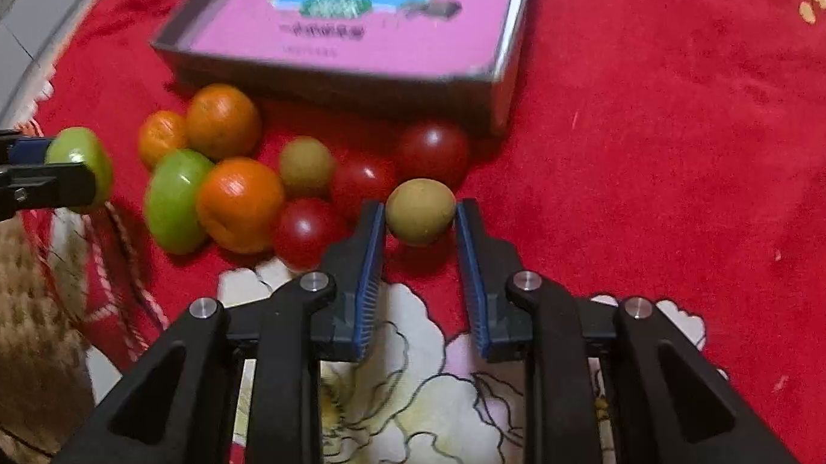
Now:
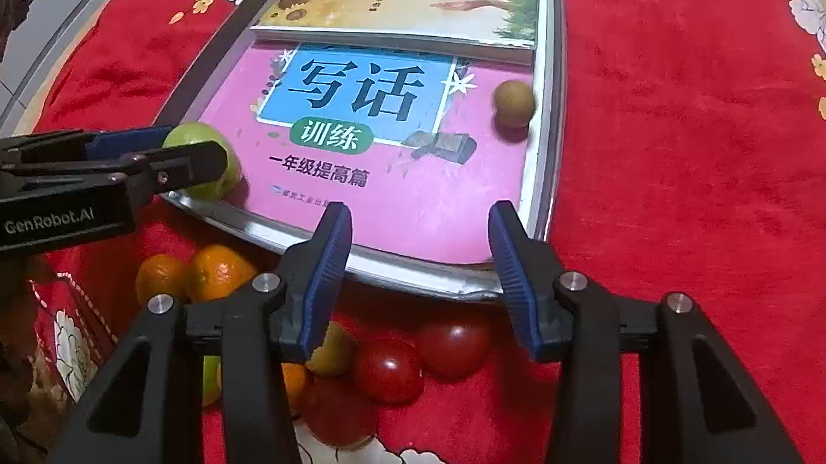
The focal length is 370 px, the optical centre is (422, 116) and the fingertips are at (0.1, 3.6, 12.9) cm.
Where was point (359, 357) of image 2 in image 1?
[339, 170]
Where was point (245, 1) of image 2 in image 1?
out of view
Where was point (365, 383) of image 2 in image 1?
[344, 193]
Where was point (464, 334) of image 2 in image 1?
[441, 139]
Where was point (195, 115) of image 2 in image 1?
[214, 10]
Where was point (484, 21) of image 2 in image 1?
out of view
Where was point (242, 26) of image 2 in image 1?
out of view
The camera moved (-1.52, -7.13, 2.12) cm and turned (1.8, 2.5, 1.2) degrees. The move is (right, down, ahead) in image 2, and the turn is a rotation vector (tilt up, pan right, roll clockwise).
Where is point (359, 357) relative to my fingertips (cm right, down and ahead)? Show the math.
Same point in image 1: (339, 170)
Lens distortion: too large to triangulate
Depth by eye ≈ 12.5 cm
Right of the camera ≈ -2.6 cm
Down from the camera ≈ 9.8 cm
Offset = (right, down, depth) - fingertips = (-2.6, 9.8, 12.5) - (0.1, 3.6, 12.9) = (-2.7, 6.2, -0.4) cm
Between the fingers? no
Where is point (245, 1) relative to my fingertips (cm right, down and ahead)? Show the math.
Same point in image 1: out of view, so can't triangulate
Depth by eye ≈ 25.8 cm
Right of the camera ≈ -14.0 cm
Down from the camera ≈ -9.0 cm
Offset = (right, down, depth) - fingertips = (-14.0, -9.0, 25.8) - (0.1, 3.6, 12.9) = (-14.1, -12.6, 12.9) cm
Between the fingers? no
